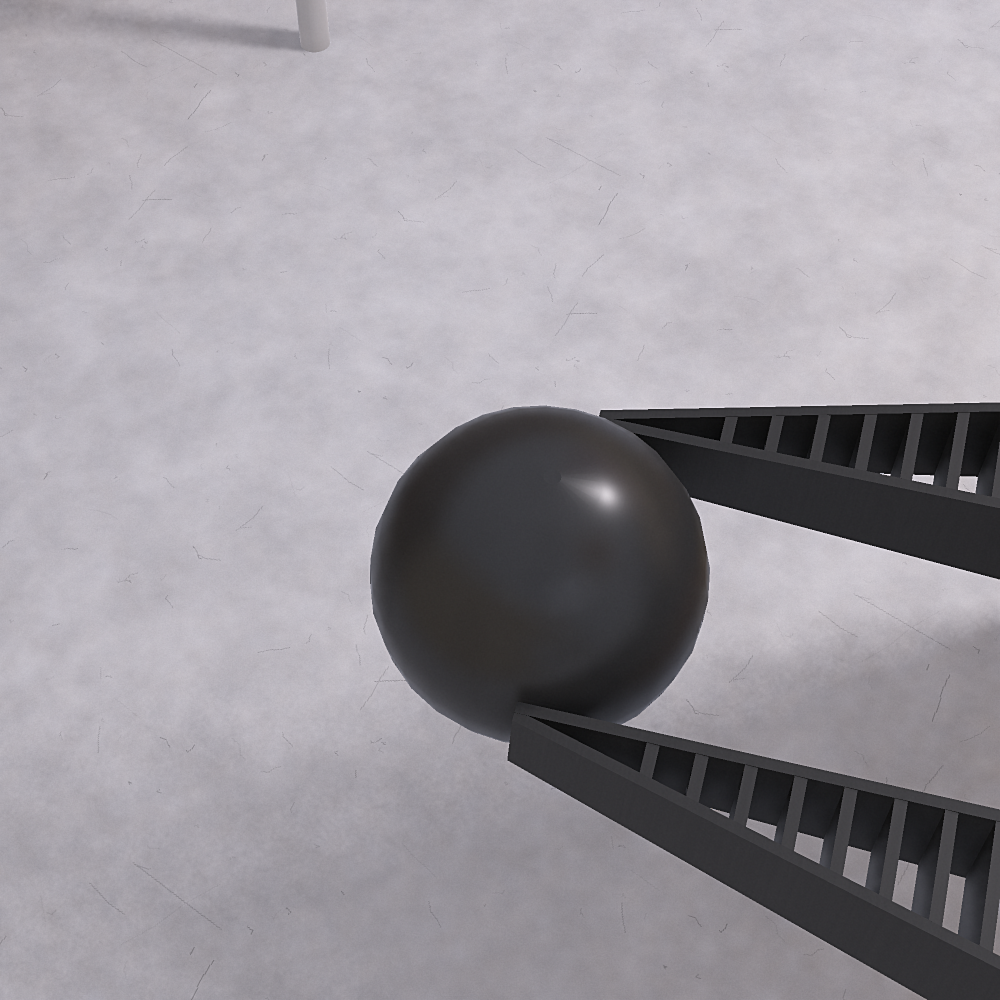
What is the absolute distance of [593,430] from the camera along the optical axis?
41.4cm

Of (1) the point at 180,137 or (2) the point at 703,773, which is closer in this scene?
(2) the point at 703,773

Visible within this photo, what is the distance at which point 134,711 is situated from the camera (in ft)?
5.146

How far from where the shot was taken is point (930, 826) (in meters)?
0.398

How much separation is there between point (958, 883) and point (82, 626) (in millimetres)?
656

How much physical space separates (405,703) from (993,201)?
71.5 cm

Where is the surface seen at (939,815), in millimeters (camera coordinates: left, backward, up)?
(-79, -394, -57)

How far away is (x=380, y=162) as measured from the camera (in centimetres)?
193.6

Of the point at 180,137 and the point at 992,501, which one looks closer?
the point at 992,501

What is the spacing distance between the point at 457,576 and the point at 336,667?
119.9 cm

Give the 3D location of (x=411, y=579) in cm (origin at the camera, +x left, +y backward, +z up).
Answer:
(1.6, -40.7, -1.5)

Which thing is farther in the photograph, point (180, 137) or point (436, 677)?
point (180, 137)

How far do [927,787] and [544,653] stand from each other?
1.166 metres

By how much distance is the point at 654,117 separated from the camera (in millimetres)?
1967

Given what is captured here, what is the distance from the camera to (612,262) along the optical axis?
1.850 metres

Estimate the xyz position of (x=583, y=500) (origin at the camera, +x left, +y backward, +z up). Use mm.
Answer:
(-15, -401, 0)

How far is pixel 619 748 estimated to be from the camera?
0.404m

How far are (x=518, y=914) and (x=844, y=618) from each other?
1.121 ft

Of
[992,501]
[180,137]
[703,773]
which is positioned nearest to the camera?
[703,773]

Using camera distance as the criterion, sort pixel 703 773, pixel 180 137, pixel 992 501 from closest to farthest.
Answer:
pixel 703 773 → pixel 992 501 → pixel 180 137

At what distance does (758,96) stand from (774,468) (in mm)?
1596

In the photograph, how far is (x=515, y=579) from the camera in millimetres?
397

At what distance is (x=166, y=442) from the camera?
1731mm
